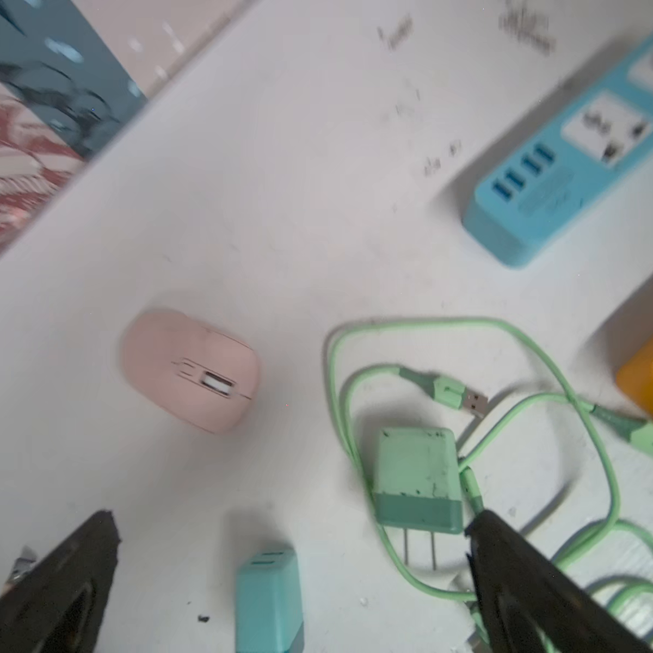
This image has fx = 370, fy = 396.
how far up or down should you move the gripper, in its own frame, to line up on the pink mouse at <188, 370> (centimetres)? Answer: 4.1 cm down
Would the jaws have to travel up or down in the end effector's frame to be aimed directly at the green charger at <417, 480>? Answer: down
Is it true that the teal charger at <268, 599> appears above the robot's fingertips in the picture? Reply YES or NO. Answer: NO
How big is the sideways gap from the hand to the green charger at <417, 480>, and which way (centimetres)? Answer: 6.4 cm right
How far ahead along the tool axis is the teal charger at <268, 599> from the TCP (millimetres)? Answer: about 39 mm
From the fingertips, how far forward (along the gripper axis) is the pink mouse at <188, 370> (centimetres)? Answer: about 12.6 cm
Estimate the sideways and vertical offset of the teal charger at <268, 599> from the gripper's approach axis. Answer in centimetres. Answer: 1.1 cm left, 10.6 cm down
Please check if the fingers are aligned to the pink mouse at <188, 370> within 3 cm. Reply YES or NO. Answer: NO
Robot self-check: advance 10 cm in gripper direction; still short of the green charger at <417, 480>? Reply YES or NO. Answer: NO
